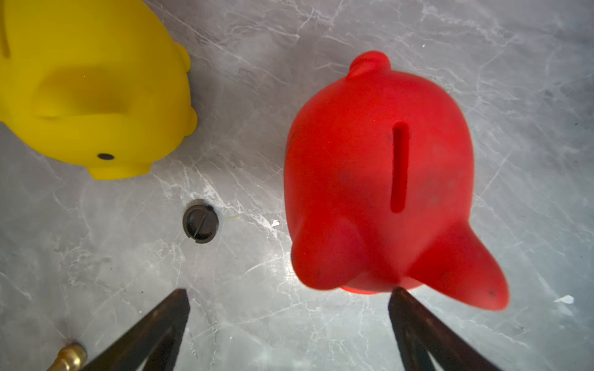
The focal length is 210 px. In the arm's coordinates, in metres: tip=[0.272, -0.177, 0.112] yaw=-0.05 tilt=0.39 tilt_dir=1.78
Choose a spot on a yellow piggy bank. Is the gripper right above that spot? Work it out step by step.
Yellow piggy bank: at (96, 66)
Where the gripper would land: (302, 230)
Gap right in the picture ≈ -0.099 m
Gap up in the picture ≈ 0.105 m
Picture right, in the arm's axes = (cos(yaw), sin(yaw)) = (cos(-0.05), sin(-0.05)) = (0.999, -0.050)
Picture up, in the arm's axes = (-sin(yaw), cos(yaw)) = (0.050, 0.999)
Move = gap right * picture right + gap up * picture up = -0.099 * (0.999, -0.050) + 0.105 * (0.050, 0.999) = (-0.094, 0.110) m
Target = tip + move = (0.272, -0.177) + (-0.094, 0.110) = (0.178, -0.067) m
Length of the move = sqrt((-0.094)^2 + 0.110^2) = 0.145 m
Lined up (within 0.02 m)? 0.145 >= 0.02, so no
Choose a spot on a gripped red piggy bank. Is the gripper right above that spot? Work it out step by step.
Gripped red piggy bank: at (380, 163)
Where the gripper would land: (302, 230)
Gap right in the picture ≈ 0.037 m
Gap up in the picture ≈ 0.059 m
Picture right, in the arm's axes = (cos(yaw), sin(yaw)) = (cos(-0.05), sin(-0.05)) = (0.999, -0.050)
Picture up, in the arm's axes = (-sin(yaw), cos(yaw)) = (0.050, 0.999)
Move = gap right * picture right + gap up * picture up = 0.037 * (0.999, -0.050) + 0.059 * (0.050, 0.999) = (0.040, 0.057) m
Target = tip + move = (0.272, -0.177) + (0.040, 0.057) = (0.312, -0.120) m
Length of the move = sqrt(0.040^2 + 0.057^2) = 0.070 m
Lined up (within 0.02 m)? 0.070 >= 0.02, so no
